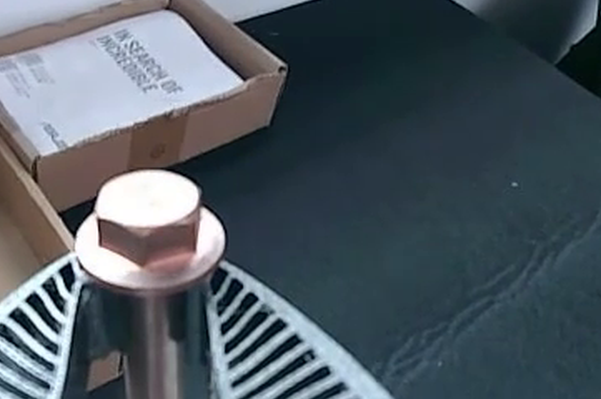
Measure the width of the bolt @ (147, 210) from the image. ~0.6 inches
Need depth of the cardboard box @ (165, 140) from the camera. ~19.0 inches
